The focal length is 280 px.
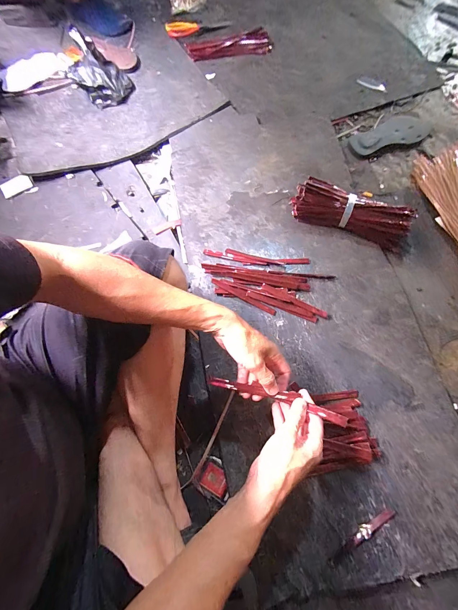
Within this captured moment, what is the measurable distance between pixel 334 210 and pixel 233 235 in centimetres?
22.9

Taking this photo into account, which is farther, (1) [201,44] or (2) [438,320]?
(1) [201,44]

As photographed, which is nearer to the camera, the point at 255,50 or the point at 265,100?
the point at 265,100

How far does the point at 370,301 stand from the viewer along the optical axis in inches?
22.20

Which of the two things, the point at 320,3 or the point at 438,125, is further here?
the point at 320,3

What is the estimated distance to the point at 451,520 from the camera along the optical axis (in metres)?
0.43

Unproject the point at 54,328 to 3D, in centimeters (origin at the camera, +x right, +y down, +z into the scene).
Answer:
(-26.2, 3.5, 41.3)

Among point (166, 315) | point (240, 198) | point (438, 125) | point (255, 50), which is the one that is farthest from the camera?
point (255, 50)

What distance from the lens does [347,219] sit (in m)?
0.60

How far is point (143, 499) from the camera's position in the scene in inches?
15.53

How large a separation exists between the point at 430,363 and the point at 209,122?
787 millimetres

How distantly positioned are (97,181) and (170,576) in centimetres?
79.4

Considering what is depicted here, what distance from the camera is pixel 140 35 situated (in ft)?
3.12

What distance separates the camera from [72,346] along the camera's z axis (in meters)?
0.41

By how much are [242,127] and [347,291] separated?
53.2 centimetres

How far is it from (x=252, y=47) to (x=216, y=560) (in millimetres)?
1237

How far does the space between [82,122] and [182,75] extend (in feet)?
1.12

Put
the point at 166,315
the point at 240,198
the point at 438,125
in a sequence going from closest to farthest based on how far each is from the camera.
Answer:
the point at 166,315 → the point at 240,198 → the point at 438,125

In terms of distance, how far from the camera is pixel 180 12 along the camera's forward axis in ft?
3.29

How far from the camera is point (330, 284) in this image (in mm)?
579

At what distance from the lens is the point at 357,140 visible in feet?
2.42

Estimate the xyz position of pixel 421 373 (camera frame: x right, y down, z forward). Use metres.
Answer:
(0.357, 0.127, 0.509)

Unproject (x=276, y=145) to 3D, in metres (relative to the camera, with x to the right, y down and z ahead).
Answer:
(0.128, -0.424, 0.732)
